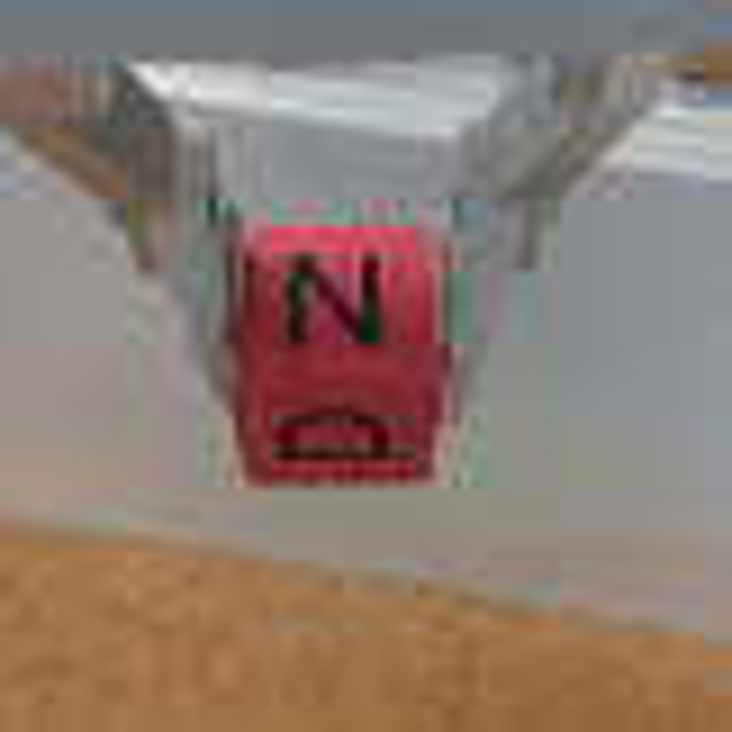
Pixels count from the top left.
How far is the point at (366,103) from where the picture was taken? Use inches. Approx. 12.4 inches
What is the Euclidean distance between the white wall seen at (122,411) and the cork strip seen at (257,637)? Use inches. Approx. 4.7 inches
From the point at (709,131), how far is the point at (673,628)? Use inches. Approx. 9.1 inches
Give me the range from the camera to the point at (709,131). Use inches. Approx. 13.1 inches
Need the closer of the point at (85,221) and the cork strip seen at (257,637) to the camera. The point at (85,221)
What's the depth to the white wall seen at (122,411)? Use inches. Approx. 15.7 inches
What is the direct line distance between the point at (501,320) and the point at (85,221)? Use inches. Approx. 6.0 inches
